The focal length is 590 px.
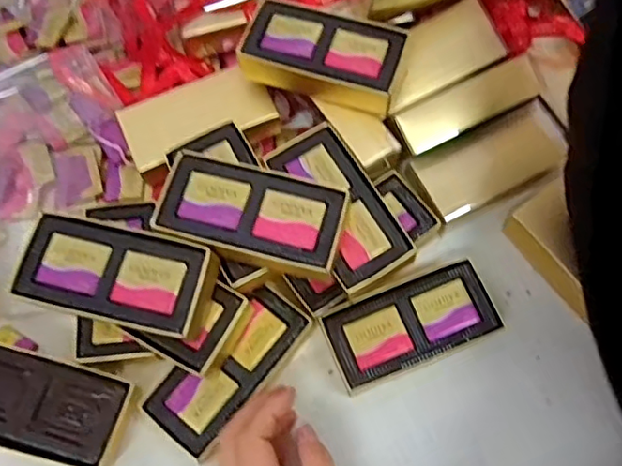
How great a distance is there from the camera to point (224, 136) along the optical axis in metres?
0.422

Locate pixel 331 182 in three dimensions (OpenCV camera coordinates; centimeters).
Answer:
(1.4, -3.5, 40.5)

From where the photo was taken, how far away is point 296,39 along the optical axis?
420 mm

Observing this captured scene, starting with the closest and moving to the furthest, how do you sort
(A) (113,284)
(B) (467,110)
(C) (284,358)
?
(A) (113,284), (C) (284,358), (B) (467,110)

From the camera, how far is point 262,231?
0.363m

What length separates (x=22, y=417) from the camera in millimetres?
395

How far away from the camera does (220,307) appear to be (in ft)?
1.255

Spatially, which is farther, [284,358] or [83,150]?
[83,150]

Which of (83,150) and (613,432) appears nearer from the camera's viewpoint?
(613,432)

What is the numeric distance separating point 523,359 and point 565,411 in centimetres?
4.2

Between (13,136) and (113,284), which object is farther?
(13,136)

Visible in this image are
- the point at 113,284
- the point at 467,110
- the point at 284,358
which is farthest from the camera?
the point at 467,110

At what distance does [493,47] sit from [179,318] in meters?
0.301

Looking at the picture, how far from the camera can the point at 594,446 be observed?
393 millimetres

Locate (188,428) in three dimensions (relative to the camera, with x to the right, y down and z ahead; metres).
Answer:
(-0.078, 0.124, 0.389)

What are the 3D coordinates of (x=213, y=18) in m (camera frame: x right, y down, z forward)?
(-0.080, -0.176, 0.482)

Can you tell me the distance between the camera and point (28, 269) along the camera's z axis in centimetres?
36.6

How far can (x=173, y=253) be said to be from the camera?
0.362 meters

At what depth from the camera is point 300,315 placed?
40.8cm

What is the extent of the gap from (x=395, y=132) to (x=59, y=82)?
0.281 metres

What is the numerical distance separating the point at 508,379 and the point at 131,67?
38.7 cm

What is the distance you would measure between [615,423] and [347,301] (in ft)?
0.633

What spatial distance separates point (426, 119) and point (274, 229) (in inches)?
6.84
